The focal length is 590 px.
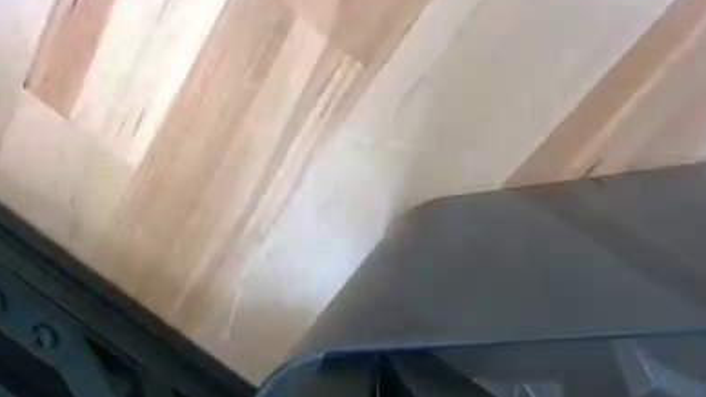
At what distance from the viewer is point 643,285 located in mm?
95

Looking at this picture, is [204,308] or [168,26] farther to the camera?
[204,308]

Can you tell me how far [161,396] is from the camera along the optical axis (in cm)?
18.7

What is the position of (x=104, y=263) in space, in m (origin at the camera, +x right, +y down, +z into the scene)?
(-0.088, 0.023, 0.203)

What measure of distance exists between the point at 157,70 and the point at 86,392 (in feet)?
0.346

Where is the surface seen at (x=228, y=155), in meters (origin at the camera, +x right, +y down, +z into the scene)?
(-0.038, -0.013, 0.177)

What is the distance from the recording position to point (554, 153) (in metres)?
0.157

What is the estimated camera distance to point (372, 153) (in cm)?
16.7

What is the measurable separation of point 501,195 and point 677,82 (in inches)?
1.88

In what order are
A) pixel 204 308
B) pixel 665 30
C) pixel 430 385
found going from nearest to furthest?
pixel 430 385 → pixel 665 30 → pixel 204 308

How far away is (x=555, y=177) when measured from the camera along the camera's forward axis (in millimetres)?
159

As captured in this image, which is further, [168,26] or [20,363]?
[20,363]

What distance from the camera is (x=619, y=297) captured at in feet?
0.304

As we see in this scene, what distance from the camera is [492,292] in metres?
0.101

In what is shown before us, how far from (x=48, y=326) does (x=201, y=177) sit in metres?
0.072

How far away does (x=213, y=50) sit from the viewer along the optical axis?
16.6 centimetres

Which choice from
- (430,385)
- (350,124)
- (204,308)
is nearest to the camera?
(430,385)

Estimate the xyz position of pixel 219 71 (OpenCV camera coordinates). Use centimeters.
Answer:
(-3.8, -3.5, 16.8)

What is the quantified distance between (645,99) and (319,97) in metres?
0.082

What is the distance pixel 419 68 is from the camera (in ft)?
0.514

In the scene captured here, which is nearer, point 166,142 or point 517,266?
point 517,266

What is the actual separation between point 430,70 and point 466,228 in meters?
0.045

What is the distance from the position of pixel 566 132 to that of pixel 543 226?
3.7cm
